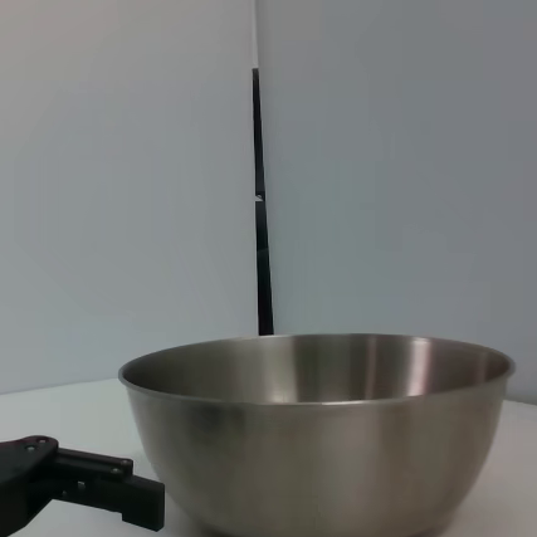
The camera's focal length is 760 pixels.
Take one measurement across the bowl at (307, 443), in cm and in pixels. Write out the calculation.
Actual size ~ 19.5 cm
Edges: (143, 443), (491, 443)
Size in the image = 491 - 143 = 348 px
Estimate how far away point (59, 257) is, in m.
0.90
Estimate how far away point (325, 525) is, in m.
0.40
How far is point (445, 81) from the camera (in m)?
0.75
